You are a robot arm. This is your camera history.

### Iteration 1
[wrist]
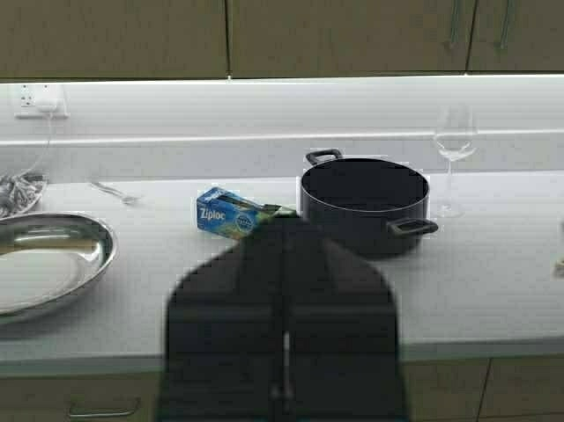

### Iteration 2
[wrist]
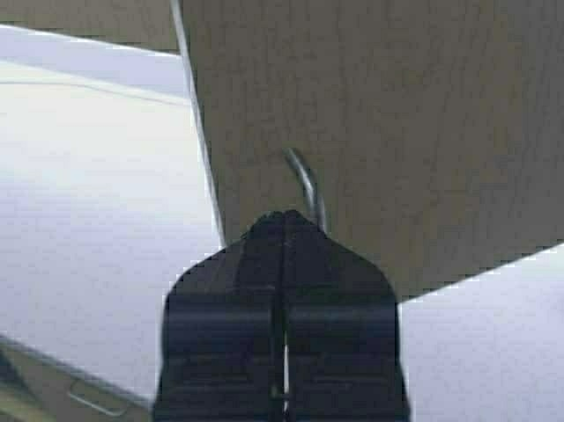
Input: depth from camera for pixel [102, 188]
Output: It's about 923 millimeters away.
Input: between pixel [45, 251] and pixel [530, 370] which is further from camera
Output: That's pixel [45, 251].
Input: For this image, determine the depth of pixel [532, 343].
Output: It's 679 millimeters away.
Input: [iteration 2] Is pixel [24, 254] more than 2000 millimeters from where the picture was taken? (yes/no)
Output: No.
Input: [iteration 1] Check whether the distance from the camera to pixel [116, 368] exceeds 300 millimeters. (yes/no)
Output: Yes.
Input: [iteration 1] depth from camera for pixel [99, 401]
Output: The depth is 809 millimeters.
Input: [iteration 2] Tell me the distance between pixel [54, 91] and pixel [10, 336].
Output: 600 millimeters
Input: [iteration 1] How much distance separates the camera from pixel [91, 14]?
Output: Looks like 784 millimeters.
